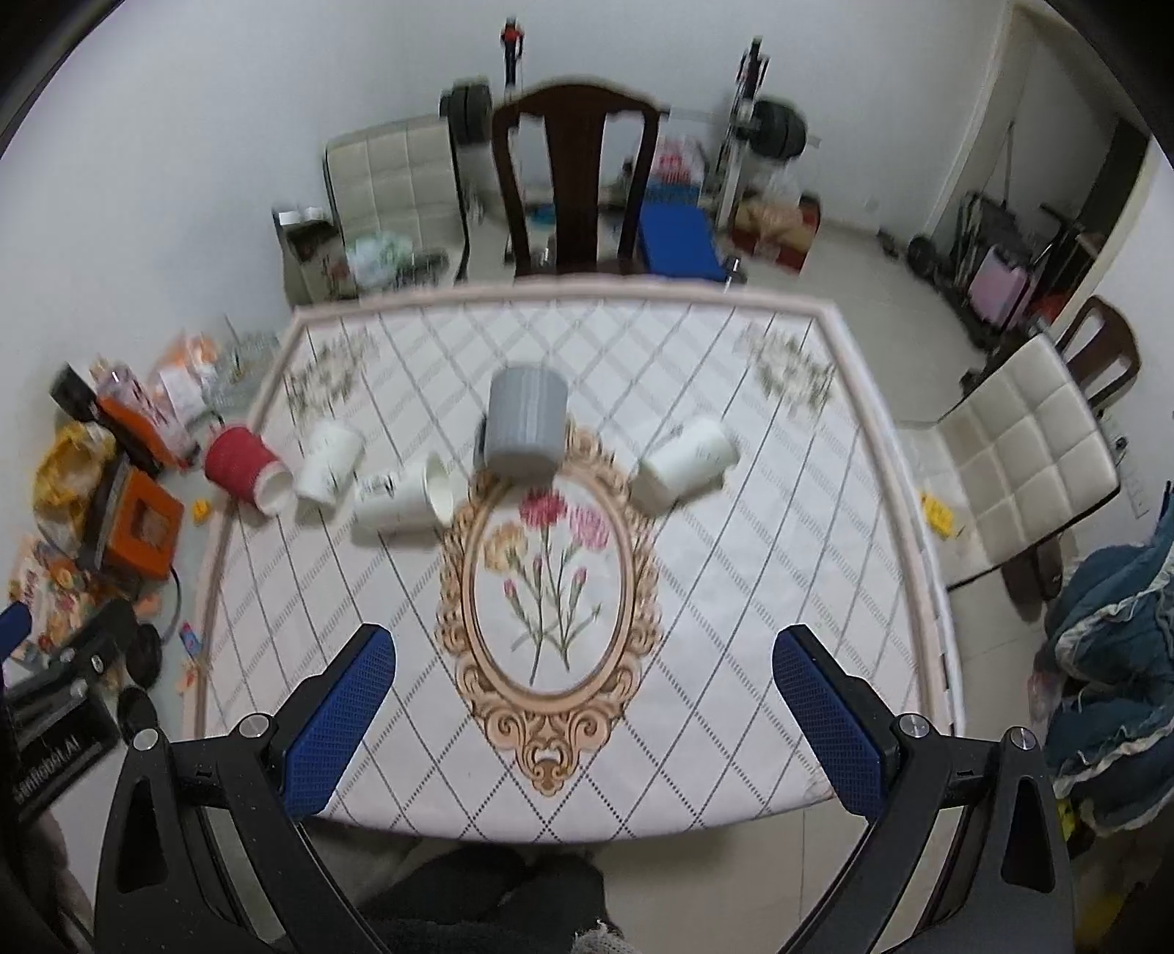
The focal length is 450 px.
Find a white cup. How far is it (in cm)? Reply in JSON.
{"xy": [331, 463], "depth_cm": 44.3}
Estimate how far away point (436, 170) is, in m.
1.006
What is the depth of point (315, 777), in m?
0.068
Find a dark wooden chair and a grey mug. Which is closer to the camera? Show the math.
Dark wooden chair: pixel (573, 169), depth: about 94.9 cm
Grey mug: pixel (525, 426), depth: about 42.9 cm
Compare the depths: 42.9 < 94.9
Closer to the camera: grey mug
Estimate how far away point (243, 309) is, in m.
0.752
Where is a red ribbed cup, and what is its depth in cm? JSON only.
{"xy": [241, 470], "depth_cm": 41.9}
